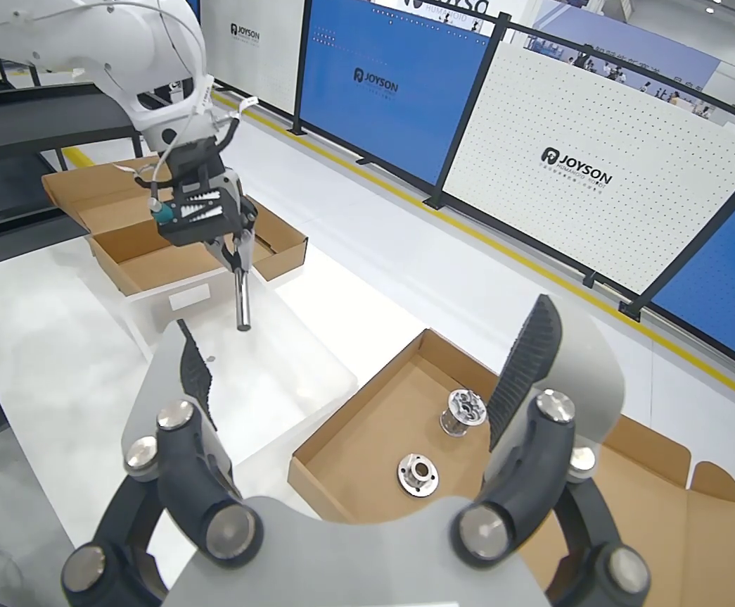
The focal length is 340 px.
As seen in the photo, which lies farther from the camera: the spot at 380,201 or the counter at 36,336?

the spot at 380,201

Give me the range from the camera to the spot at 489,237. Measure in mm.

2116 millimeters

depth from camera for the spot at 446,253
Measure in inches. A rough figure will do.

75 inches

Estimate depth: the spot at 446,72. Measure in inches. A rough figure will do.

73 inches

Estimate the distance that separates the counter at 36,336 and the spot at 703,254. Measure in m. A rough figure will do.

2.33 meters

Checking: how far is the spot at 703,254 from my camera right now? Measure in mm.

1502 millimeters

